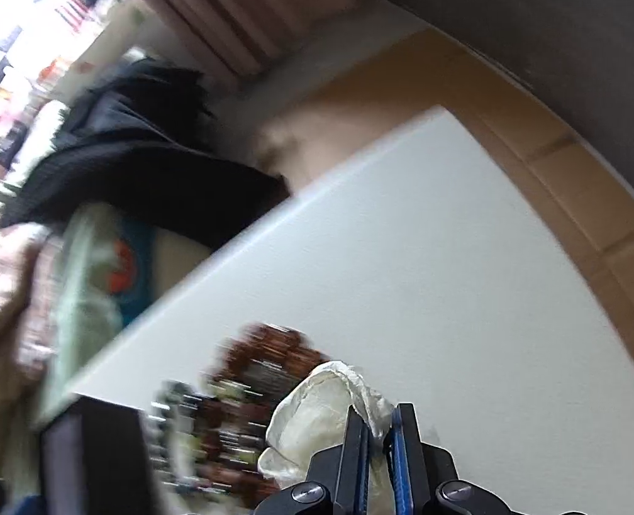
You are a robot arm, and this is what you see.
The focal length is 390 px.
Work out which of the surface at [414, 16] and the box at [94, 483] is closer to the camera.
box at [94, 483]

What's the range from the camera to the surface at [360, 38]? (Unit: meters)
1.234

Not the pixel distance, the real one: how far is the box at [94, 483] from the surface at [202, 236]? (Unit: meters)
0.669

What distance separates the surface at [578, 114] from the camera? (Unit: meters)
0.587

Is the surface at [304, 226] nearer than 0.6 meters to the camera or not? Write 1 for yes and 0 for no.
1

